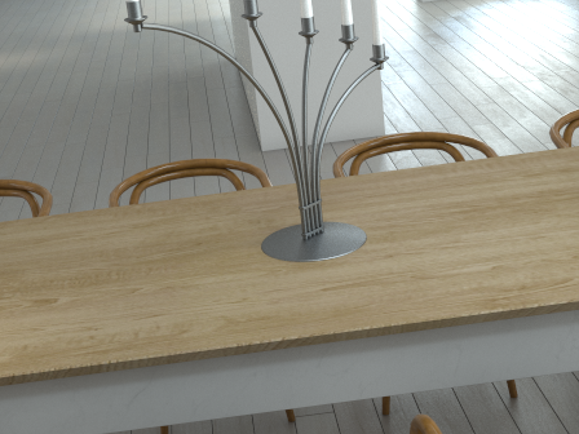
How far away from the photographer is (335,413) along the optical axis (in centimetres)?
365

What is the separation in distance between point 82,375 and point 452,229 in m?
1.02

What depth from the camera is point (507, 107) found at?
22.3 feet

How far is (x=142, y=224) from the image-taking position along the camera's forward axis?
10.3 ft

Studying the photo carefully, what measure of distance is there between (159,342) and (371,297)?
477 millimetres

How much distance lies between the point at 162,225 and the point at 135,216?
0.43 feet

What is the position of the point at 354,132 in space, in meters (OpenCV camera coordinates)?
(0.37, -0.48, 6.52)

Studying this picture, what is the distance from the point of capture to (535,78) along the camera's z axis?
7.38 metres

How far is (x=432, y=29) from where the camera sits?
9.19 metres

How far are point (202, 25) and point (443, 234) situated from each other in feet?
26.2

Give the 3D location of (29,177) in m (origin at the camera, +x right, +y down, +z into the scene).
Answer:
(-1.49, -0.23, 6.50)

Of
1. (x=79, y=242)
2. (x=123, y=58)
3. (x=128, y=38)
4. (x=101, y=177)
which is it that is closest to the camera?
(x=79, y=242)

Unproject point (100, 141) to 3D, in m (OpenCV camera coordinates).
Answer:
(-1.18, -0.47, 7.07)

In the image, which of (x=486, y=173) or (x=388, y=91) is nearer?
(x=486, y=173)

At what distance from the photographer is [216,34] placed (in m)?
10.0

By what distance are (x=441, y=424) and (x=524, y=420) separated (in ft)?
0.81

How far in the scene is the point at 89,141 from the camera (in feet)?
23.3

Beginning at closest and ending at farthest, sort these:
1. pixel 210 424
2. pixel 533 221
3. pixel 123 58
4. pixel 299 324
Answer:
pixel 299 324 < pixel 533 221 < pixel 210 424 < pixel 123 58

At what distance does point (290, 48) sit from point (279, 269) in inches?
147

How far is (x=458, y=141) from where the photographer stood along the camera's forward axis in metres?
3.87

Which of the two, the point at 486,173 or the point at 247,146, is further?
the point at 247,146

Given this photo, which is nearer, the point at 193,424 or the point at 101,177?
the point at 193,424

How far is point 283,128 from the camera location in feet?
8.94
